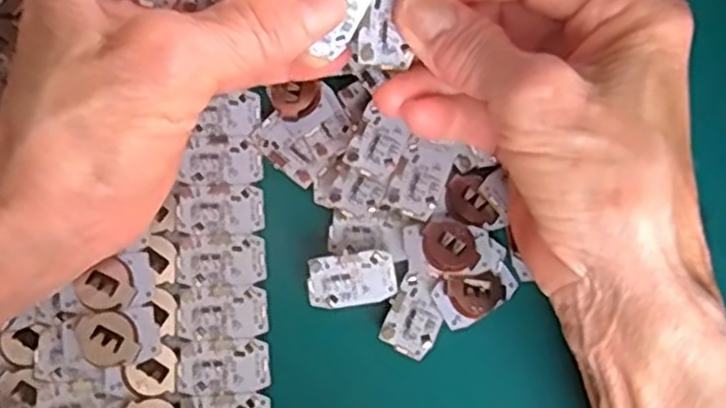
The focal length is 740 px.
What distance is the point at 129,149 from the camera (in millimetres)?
190

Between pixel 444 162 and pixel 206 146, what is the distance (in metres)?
0.086

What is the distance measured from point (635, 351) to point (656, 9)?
0.315ft

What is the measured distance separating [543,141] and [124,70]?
111 millimetres

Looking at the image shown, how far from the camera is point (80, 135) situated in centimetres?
18.5

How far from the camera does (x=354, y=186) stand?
0.854ft

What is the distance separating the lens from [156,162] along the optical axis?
0.198 m

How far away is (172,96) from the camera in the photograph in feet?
0.626

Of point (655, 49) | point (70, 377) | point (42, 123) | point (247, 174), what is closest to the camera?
point (42, 123)

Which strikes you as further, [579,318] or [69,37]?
[579,318]

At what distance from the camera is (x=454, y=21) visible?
0.225 metres

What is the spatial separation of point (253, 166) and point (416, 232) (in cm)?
6.4

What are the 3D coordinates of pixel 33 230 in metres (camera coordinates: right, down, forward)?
(-0.085, 0.007, 0.191)

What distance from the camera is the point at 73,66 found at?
18.5cm

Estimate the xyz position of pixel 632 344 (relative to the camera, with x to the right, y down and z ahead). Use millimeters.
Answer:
(73, 38, 199)

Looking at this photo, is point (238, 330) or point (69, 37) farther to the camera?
point (238, 330)

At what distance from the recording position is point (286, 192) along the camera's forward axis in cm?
26.6

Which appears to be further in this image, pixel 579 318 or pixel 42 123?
pixel 579 318

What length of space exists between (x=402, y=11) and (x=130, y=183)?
9.7 cm

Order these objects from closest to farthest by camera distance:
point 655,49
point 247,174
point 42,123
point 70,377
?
point 42,123, point 655,49, point 70,377, point 247,174

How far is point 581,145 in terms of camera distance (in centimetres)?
19.4

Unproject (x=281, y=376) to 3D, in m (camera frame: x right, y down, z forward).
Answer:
(-0.028, 0.059, 0.254)

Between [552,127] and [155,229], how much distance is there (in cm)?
13.9
